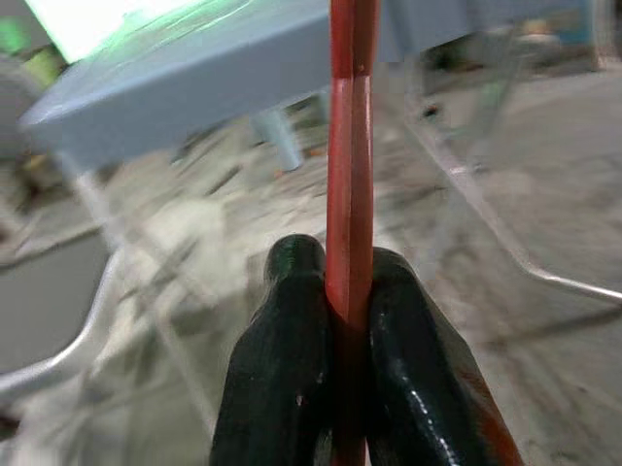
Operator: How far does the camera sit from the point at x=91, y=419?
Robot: 0.947 m
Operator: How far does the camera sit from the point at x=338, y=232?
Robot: 0.069 m
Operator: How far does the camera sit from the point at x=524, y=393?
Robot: 0.775 m
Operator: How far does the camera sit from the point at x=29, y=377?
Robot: 0.509 m
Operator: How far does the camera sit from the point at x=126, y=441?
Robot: 0.879 m
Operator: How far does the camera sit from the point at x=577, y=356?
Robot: 0.793 m
